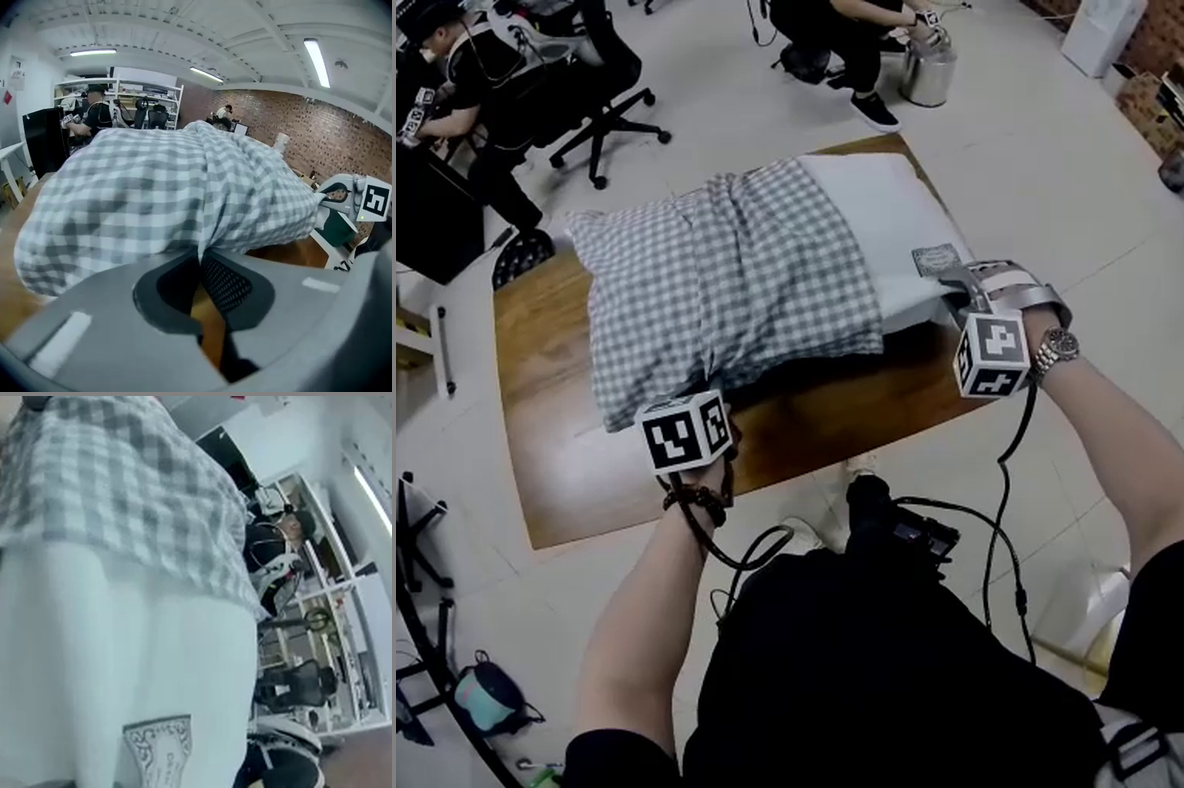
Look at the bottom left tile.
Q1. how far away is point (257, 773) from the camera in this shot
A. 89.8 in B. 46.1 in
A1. B

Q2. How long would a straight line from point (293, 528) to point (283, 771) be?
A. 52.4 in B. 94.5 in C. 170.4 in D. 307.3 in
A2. A

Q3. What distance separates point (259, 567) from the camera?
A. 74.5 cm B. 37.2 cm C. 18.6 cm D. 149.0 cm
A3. D

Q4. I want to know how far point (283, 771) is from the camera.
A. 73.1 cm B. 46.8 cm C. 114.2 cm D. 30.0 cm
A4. C

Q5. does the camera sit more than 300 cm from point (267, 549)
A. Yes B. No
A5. B

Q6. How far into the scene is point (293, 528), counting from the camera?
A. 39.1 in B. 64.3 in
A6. B

